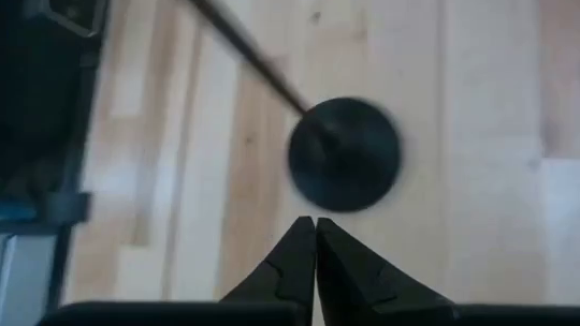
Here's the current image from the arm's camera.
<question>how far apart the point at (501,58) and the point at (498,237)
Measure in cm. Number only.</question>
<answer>9.4</answer>
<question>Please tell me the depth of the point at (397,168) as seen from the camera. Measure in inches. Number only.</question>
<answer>7.7</answer>
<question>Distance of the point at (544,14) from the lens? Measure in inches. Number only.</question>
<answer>7.3</answer>
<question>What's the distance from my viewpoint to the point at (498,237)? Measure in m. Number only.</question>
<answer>0.172</answer>
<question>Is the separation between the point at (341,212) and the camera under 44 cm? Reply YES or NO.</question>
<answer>YES</answer>
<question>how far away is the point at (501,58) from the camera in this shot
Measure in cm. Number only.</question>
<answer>18.8</answer>
